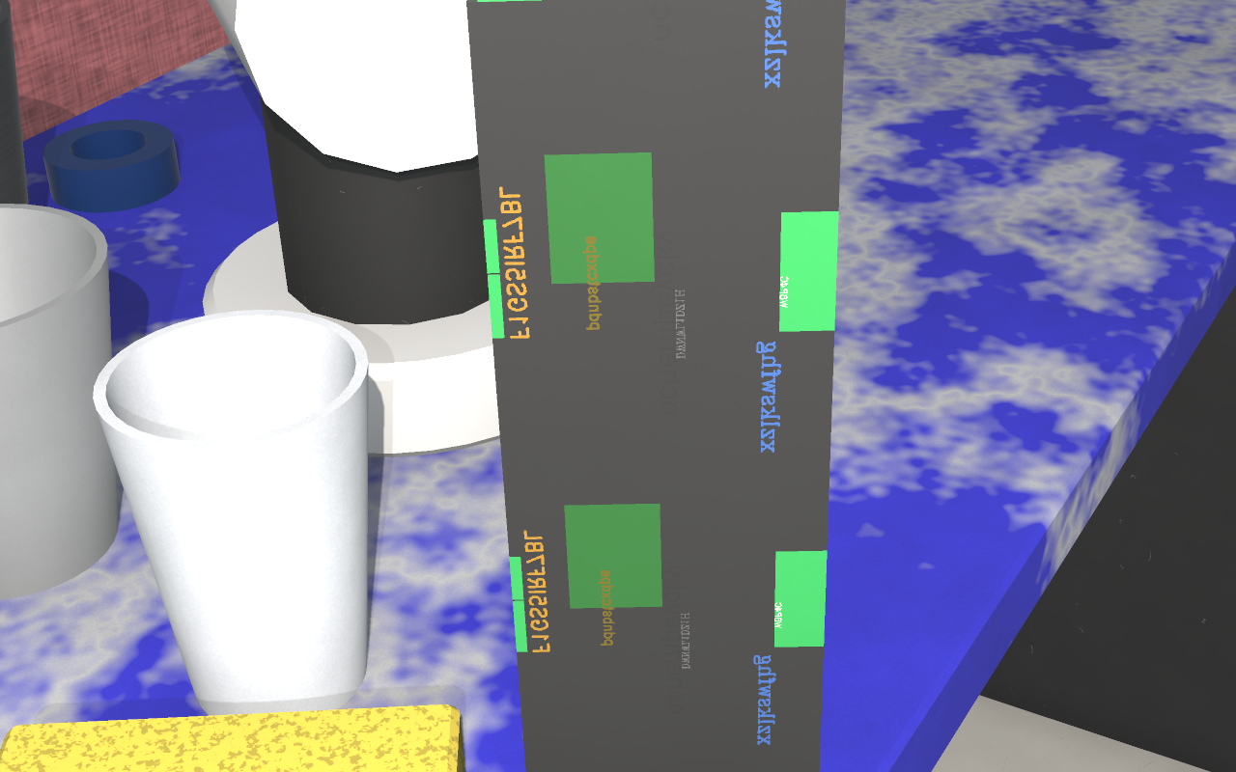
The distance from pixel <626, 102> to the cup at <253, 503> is 14.3 cm.
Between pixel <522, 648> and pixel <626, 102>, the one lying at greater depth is pixel <522, 648>.
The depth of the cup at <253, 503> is 42.4 cm.
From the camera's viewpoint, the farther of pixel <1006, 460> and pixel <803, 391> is pixel <1006, 460>.
